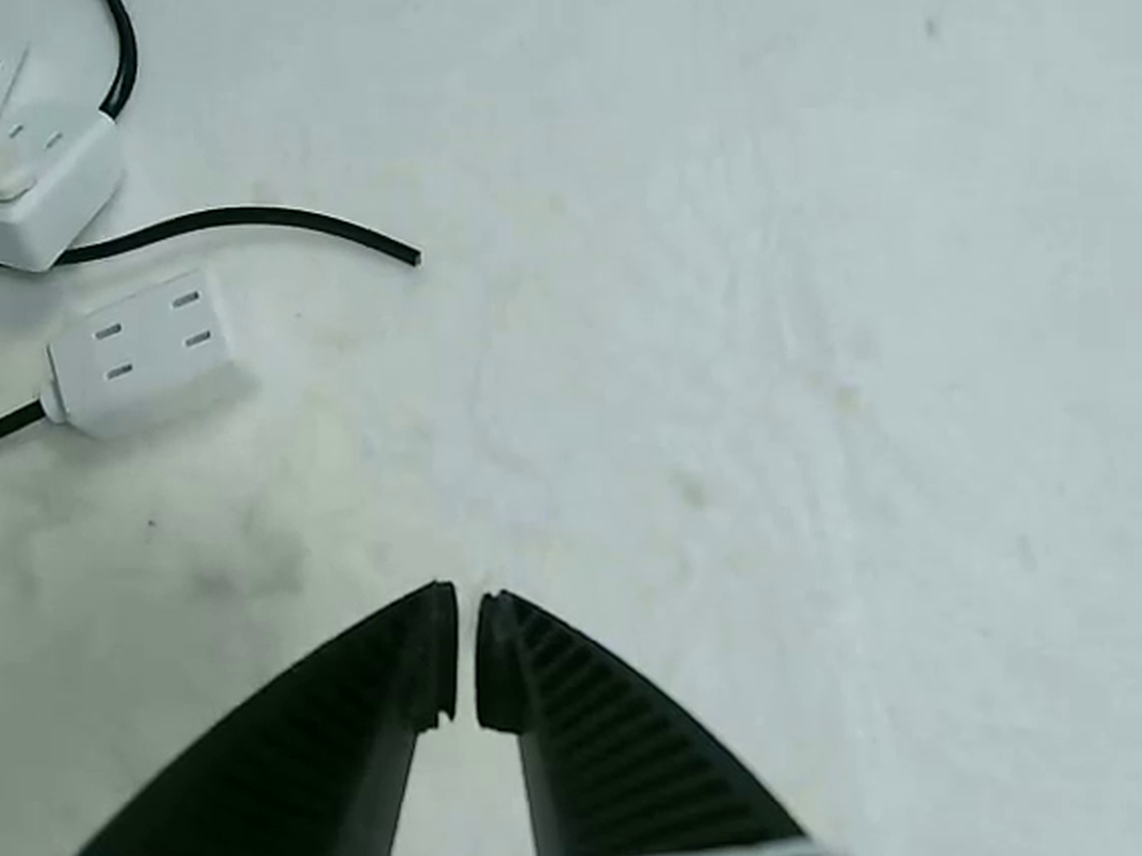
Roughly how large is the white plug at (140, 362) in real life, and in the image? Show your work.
True size ≈ 5.4 cm
Opposite edges: (43, 400), (229, 328)
Apparent size = sqrt((229 - 43)^2 + (400 - 328)^2) = 199 px
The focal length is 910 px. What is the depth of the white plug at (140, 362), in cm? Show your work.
Depth = focal length * true size / apparent size = 910 * 5.4 / 199 = 24.7 cm
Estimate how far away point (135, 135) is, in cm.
27.3
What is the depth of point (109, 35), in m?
0.282
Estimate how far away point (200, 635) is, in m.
0.231
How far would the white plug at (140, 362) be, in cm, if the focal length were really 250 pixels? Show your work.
Depth = focal length * true size / apparent size = 250 * 5.4 / 199 = 6.8 cm
